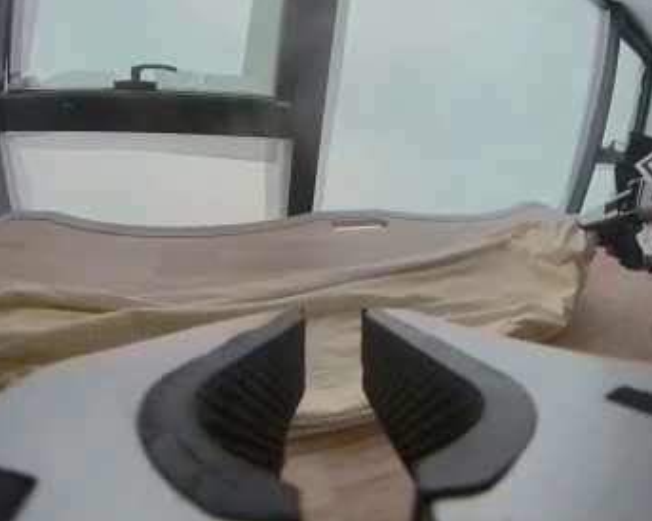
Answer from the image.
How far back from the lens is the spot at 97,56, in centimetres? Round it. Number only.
50
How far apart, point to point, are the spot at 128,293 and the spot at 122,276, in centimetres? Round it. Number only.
4
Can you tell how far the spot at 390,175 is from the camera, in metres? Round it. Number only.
0.96
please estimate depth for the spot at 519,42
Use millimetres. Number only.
786
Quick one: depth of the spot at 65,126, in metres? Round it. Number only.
0.54
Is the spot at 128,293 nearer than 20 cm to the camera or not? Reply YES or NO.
NO.
